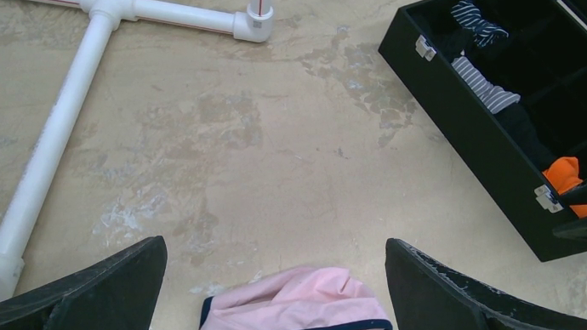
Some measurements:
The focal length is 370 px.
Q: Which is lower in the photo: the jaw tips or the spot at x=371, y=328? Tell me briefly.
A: In the photo, the spot at x=371, y=328 appears lower than the jaw tips.
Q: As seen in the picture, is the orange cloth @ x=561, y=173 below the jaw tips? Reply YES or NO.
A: NO.
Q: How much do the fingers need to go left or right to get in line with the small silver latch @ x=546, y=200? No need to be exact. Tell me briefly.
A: 0.28m right or so.
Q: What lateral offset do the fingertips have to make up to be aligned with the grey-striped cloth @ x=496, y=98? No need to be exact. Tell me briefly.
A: It comes to 0.26m right.
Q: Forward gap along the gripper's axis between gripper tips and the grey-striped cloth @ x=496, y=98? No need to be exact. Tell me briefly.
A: It's 0.30m.
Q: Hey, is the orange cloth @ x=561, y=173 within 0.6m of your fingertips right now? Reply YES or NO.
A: YES
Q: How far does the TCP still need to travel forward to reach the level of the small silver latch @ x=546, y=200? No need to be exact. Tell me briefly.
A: That'd be 0.17m.
